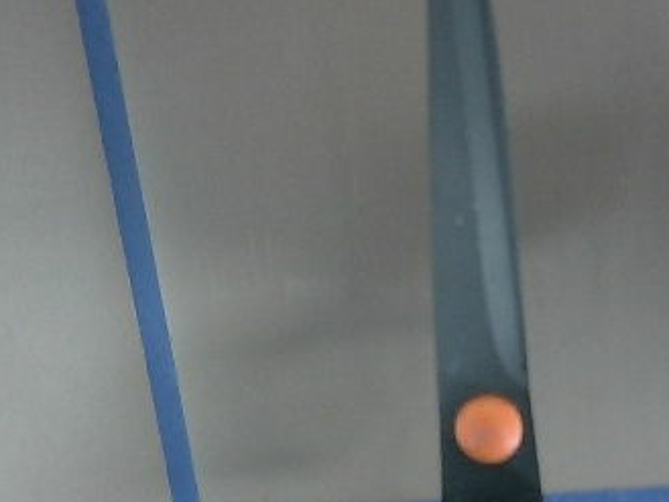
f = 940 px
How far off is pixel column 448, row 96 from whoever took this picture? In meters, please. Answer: 0.136 m
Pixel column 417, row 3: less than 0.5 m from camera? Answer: yes
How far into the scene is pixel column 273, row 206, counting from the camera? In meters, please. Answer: 0.307 m
